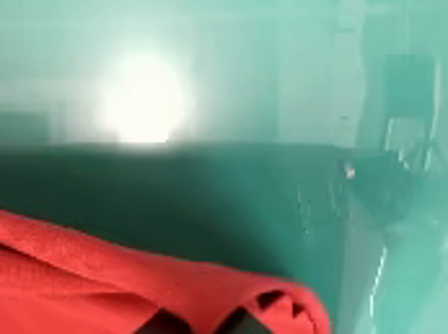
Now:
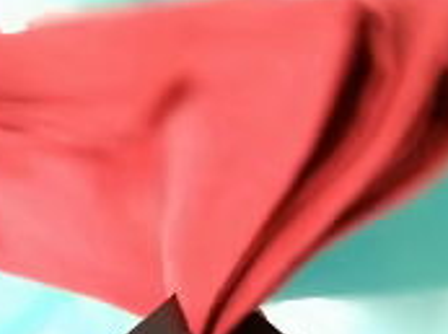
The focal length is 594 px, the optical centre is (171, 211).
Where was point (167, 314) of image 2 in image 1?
on the gripper
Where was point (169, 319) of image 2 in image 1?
on the gripper
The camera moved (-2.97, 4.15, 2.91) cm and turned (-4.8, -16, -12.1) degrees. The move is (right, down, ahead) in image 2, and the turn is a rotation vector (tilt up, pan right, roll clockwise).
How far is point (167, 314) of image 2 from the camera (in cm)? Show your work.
In image 1: it moves with the camera, so can't triangulate
Depth ≈ 14.3 cm
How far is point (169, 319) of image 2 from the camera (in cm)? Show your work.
In image 1: it moves with the camera, so can't triangulate
Depth ≈ 14.0 cm
